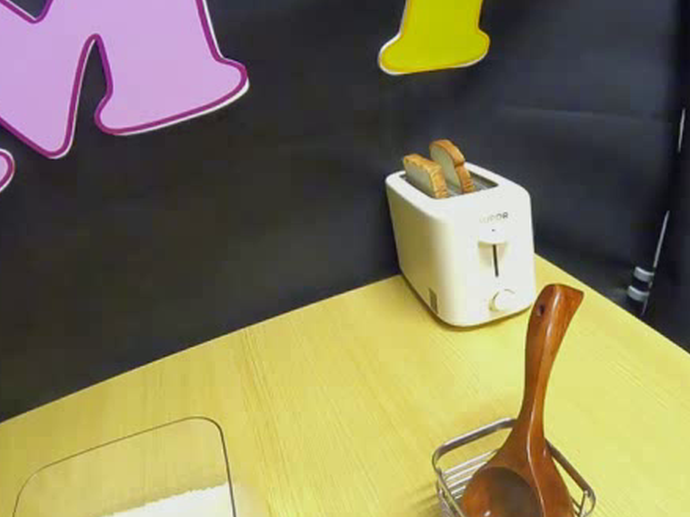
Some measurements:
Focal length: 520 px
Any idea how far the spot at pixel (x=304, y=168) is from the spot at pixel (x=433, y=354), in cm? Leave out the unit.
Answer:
29.1
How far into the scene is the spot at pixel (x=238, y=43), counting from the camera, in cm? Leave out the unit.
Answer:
46.6
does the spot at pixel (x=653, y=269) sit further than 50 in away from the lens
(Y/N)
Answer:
N.
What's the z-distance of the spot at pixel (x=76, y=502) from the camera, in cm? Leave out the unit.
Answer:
35.7
